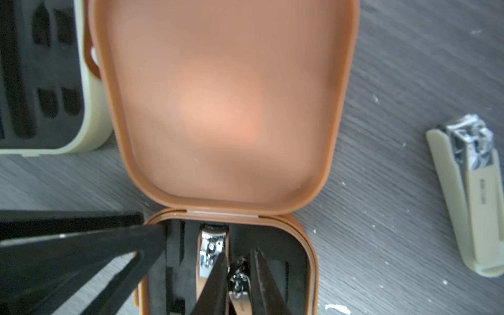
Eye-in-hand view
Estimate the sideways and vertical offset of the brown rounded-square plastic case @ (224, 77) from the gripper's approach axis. 1.0 centimeters left, then 8.3 centimeters up
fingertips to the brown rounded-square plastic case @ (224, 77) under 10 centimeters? yes
